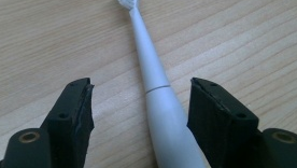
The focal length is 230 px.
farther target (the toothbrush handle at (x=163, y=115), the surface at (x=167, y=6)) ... The surface at (x=167, y=6)
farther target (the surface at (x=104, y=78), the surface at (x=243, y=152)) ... The surface at (x=104, y=78)
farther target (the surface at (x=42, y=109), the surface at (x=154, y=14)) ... The surface at (x=154, y=14)
